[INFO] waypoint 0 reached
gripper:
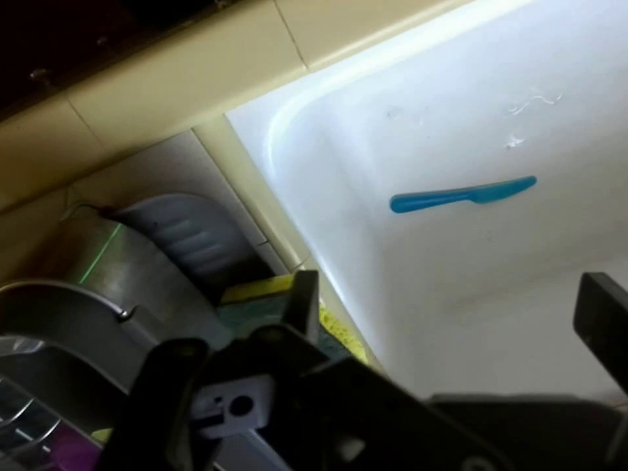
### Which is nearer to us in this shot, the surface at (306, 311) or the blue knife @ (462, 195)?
surface at (306, 311)

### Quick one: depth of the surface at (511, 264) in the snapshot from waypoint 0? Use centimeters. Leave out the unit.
60.7

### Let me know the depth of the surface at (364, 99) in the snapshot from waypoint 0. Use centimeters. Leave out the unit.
49.8

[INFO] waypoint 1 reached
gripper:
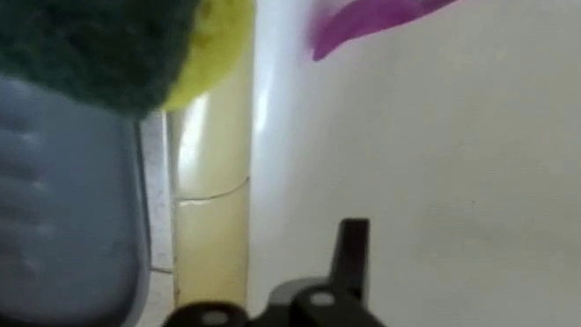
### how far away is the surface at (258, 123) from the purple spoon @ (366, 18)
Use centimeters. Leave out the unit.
9.2

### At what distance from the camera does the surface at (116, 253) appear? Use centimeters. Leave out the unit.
16.3

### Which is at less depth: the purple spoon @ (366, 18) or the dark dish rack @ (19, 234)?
dark dish rack

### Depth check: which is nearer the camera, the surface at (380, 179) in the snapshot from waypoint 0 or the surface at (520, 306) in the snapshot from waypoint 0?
surface at (380, 179) in the snapshot from waypoint 0

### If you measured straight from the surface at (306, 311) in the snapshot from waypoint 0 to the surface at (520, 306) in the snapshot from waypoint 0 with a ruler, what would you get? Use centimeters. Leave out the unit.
59.0

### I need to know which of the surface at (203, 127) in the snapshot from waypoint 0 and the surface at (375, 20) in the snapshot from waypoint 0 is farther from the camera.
surface at (203, 127) in the snapshot from waypoint 0

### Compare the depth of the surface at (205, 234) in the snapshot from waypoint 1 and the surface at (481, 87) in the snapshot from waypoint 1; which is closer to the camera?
surface at (205, 234) in the snapshot from waypoint 1

